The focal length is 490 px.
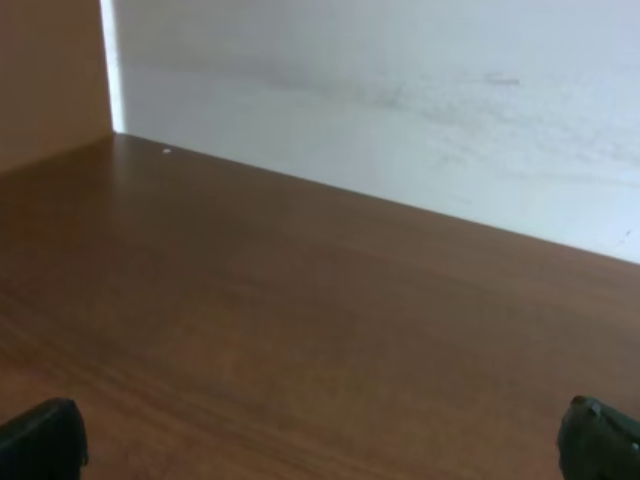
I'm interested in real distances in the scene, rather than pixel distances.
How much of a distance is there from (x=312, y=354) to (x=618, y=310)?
30.5 centimetres

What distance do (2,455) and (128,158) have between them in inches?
24.97

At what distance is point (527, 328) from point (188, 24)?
21.64 inches

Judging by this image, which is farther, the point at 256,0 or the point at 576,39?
the point at 256,0

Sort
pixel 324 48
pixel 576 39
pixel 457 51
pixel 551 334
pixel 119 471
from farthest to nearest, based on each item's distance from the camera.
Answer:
pixel 324 48, pixel 457 51, pixel 576 39, pixel 551 334, pixel 119 471

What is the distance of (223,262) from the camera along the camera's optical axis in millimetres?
455

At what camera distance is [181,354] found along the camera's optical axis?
1.129ft

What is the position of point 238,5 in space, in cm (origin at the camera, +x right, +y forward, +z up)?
(-10.0, 60.9, 29.0)

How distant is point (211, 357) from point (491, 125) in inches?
16.05

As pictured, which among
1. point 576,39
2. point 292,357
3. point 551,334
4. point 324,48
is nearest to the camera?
point 292,357

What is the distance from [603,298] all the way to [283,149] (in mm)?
420

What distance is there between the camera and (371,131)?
2.010 ft

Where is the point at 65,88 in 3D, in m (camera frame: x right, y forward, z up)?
(-0.338, 0.655, 0.202)

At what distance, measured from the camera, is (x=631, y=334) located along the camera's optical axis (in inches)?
16.64

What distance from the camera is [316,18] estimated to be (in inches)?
22.91

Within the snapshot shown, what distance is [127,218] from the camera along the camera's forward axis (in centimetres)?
50.8

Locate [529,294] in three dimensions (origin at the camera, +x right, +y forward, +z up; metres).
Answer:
(0.201, 0.464, -0.052)

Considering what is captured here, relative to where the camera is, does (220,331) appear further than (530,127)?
No

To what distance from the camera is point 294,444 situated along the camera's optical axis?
11.33 inches

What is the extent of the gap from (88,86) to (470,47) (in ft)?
1.678

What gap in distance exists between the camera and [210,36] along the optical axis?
2.094ft

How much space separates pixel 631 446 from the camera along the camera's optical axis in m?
0.073

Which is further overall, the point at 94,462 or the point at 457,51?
the point at 457,51
